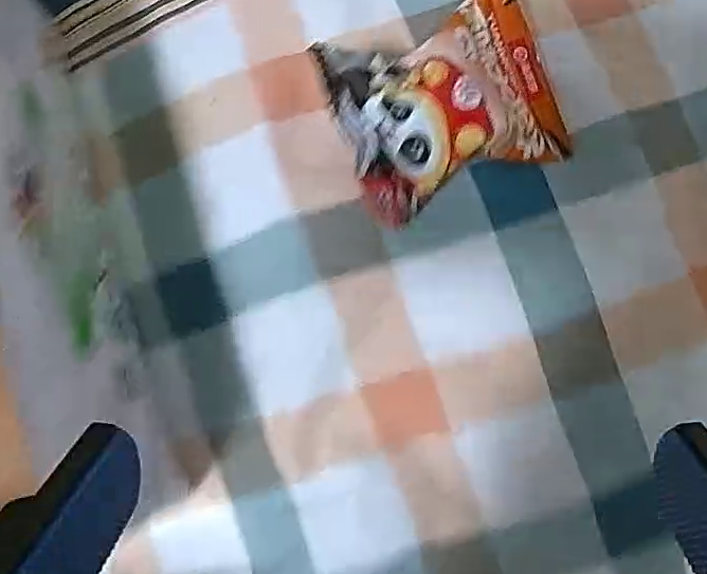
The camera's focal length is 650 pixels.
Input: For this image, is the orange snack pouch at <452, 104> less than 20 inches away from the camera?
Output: Yes.
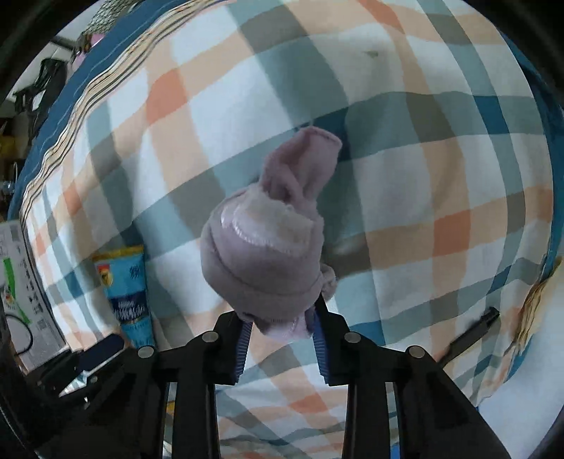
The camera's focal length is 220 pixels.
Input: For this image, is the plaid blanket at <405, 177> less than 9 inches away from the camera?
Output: Yes.
